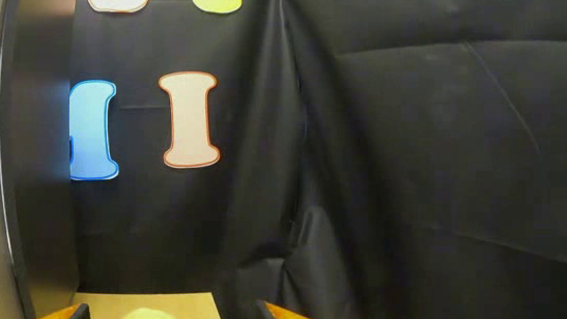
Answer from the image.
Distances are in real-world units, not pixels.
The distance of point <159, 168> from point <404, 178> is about 63.7 centimeters.
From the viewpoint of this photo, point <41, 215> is 37.6 centimeters away.
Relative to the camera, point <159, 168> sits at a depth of 87.1 centimeters.
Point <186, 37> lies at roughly 90.5 centimeters from the camera.
